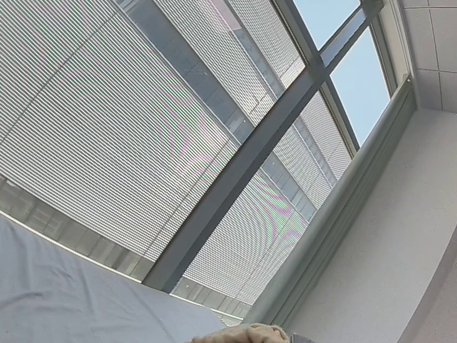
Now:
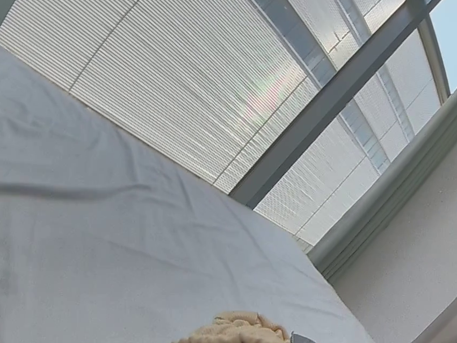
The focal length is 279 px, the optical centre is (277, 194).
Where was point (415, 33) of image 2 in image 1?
[317, 95]
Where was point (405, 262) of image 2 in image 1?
[338, 319]
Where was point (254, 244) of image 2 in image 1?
[167, 337]
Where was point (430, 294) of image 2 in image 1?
out of view
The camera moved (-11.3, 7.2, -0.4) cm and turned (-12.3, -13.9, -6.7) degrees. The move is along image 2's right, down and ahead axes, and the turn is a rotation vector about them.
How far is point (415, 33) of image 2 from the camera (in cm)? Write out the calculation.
Match in image 1: (317, 95)
Lens distortion: too large to triangulate
Estimated depth ≈ 156.4 cm
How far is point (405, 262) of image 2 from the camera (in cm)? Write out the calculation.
Match in image 1: (338, 319)
Lens distortion: too large to triangulate
Estimated depth ≈ 193.3 cm
